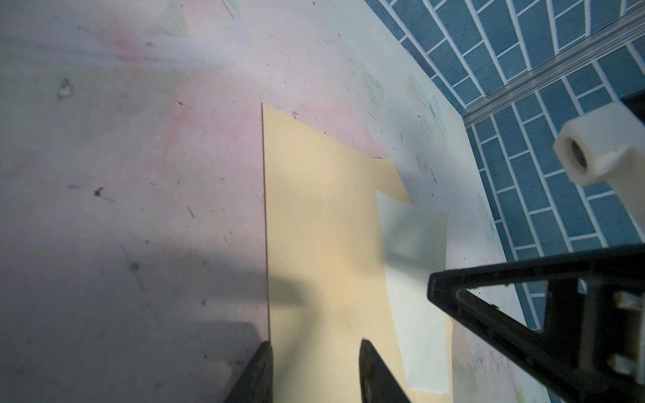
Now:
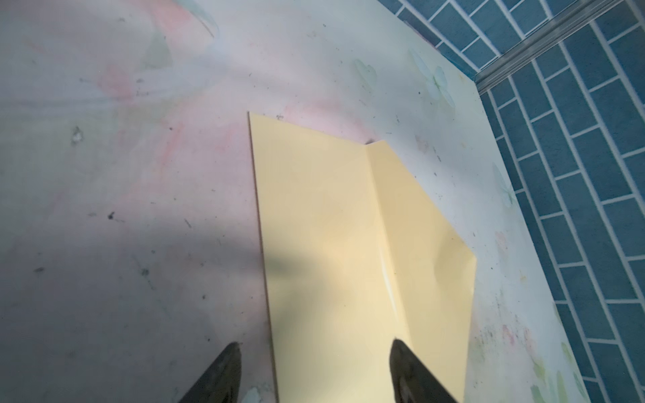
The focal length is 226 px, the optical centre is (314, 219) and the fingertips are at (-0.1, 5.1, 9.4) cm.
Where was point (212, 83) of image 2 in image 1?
[228, 64]
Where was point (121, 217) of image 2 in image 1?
[111, 195]
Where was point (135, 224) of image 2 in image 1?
[127, 206]
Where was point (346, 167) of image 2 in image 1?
[355, 177]
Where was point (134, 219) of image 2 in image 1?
[126, 200]
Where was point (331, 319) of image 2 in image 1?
[335, 340]
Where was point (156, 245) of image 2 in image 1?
[151, 235]
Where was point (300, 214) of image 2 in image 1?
[309, 220]
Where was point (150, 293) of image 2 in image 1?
[139, 294]
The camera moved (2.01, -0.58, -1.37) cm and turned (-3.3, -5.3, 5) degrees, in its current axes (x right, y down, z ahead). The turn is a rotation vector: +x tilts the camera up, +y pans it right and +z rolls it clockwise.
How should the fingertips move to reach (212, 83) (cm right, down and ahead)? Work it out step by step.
In image 1: (228, 64)
Lens distortion: small
With the camera's turn undone = (228, 64) rotated by (3.3, 5.3, -5) degrees = (235, 57)
Parallax in y = 57 - 83 = -26 px
Pixels from centre = 57 - 219 = -162 px
Depth = (focal length * move down - pixels from centre * move ahead) / parallax = (226 * (-0.58) - (-162) * (-1.37)) / (-26) = (-131.08 - 221.94) / (-26) = -353.02 / (-26) = 13.6 cm
Right of the camera: about -6.1 cm
Down from the camera: about -7.7 cm
Offset = (right, down, depth) - fingertips = (-6.1, -7.7, 13.6) - (-0.1, 5.1, 9.4) = (-6.0, -12.8, 4.2) cm
Between the fingers? no
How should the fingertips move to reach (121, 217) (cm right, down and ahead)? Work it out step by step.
In image 1: (111, 195)
Lens distortion: small
With the camera's turn undone = (111, 195) rotated by (3.3, 5.3, -5) degrees = (143, 200)
Parallax in x = 143 - 121 = 22 px
Pixels from centre = 143 - 314 = -171 px
Depth = (focal length * move right - pixels from centre * move ahead) / parallax = (226 * 2.01 - (-171) * (-1.37)) / 22 = (454.26 - 234.27) / 22 = 219.99 / 22 = 10.0 cm
Right of the camera = (x - centre x) * depth / focal length = (121 - 314) * 10.0 / 226 = -8.5 cm
Down from the camera = (y - centre y) * depth / focal length = (217 - 219) * 10.0 / 226 = -0.1 cm
Offset = (right, down, depth) - fingertips = (-8.5, -0.1, 10.0) - (-0.1, 5.1, 9.4) = (-8.4, -5.2, 0.6) cm
Between the fingers? no
